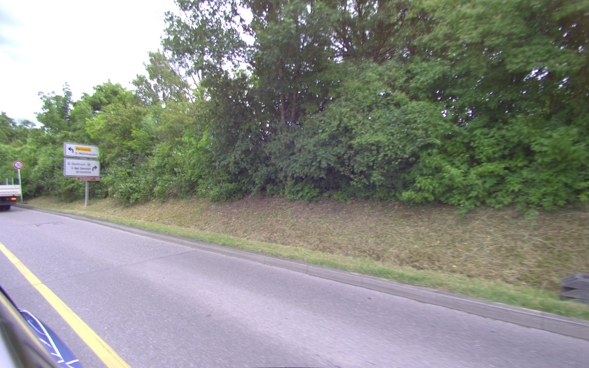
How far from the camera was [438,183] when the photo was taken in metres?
6.07

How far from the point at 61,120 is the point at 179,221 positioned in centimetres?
1911

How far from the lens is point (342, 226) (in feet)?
23.2

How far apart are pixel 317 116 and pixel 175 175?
323 inches

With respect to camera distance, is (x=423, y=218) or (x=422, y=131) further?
(x=423, y=218)

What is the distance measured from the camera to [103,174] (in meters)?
18.5

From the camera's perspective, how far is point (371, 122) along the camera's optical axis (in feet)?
21.2

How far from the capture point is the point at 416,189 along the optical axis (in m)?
6.75

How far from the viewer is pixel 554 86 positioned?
5.15 meters

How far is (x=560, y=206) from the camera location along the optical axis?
502 cm

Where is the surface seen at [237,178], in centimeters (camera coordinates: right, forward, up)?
(-182, 1072, 15)

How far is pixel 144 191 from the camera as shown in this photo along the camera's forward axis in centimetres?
1489

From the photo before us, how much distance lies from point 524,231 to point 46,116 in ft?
100

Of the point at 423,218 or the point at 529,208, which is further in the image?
the point at 423,218

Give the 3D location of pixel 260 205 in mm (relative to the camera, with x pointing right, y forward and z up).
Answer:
(-928, 9602, -692)

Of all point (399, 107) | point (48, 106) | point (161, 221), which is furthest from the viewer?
point (48, 106)

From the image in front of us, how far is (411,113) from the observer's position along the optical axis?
604cm

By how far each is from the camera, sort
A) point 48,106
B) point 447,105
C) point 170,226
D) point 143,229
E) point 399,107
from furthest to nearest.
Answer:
point 48,106
point 170,226
point 143,229
point 399,107
point 447,105

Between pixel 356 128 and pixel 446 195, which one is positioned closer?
pixel 446 195

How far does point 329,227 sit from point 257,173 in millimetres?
3280

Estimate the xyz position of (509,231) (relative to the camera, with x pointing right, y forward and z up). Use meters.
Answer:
(3.72, 5.19, -0.80)

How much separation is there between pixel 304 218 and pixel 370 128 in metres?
2.87

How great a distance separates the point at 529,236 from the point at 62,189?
2537cm
